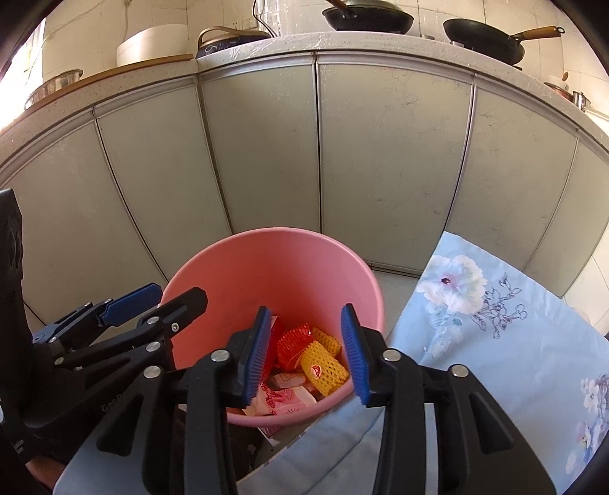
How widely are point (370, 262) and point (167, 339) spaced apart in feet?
2.546

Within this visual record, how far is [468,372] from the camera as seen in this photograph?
6.0 centimetres

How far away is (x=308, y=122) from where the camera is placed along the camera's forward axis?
55.6 centimetres

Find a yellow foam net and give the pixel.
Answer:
[324, 367]

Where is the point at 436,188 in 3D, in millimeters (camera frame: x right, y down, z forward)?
(358, -173, 552)

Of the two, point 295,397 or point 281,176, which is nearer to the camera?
point 295,397

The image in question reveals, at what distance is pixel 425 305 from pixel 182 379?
0.662 ft

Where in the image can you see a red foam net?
(294, 347)

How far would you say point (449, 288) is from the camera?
20.3 cm

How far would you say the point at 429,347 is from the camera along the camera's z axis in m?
0.164

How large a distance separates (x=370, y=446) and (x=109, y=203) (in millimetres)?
623

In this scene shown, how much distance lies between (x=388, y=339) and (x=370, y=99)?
20.97 inches

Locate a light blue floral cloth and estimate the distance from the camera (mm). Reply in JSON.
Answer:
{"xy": [495, 327], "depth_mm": 166}

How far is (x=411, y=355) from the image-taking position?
161mm

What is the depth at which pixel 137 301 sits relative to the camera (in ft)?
0.478

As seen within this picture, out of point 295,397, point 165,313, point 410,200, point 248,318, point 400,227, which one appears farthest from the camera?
point 400,227

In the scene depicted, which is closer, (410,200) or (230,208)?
(410,200)

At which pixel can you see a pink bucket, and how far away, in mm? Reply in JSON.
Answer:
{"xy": [266, 259], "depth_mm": 302}

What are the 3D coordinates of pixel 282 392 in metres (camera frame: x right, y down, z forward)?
(-0.029, 0.184, 0.266)

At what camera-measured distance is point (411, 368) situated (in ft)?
0.221

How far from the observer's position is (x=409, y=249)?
2.351 ft
